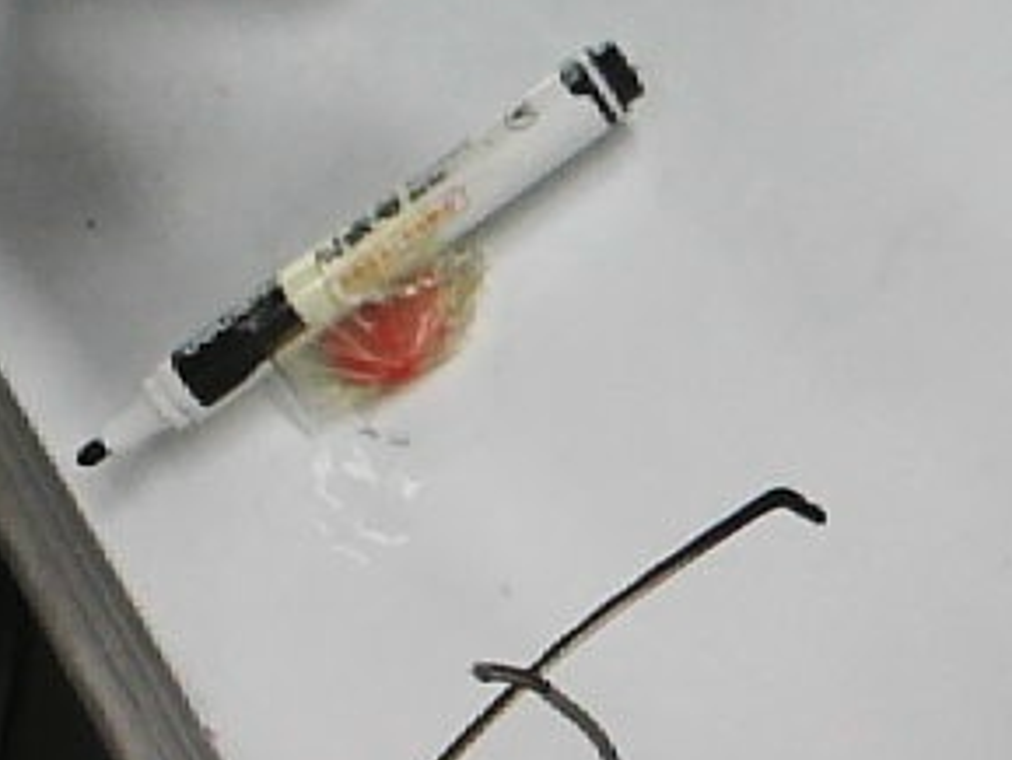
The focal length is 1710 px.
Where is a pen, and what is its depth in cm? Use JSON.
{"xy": [586, 99], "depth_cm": 34.7}
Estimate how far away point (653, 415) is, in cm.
34.2
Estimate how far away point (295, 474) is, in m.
0.370
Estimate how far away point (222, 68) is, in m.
0.405
